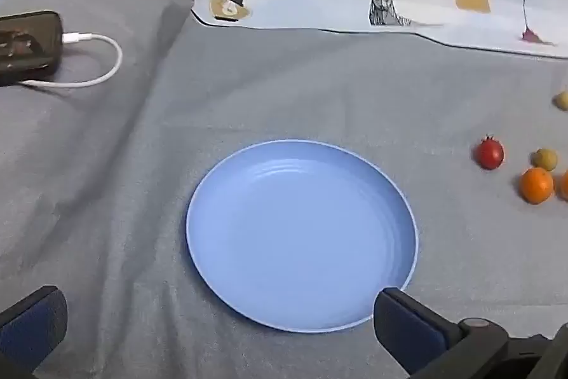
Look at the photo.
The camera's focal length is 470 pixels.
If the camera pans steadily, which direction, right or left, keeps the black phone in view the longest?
left
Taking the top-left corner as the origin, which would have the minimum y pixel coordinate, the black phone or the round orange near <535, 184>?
the black phone
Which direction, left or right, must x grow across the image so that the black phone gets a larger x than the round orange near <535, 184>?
left
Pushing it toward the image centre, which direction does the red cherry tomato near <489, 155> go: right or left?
left
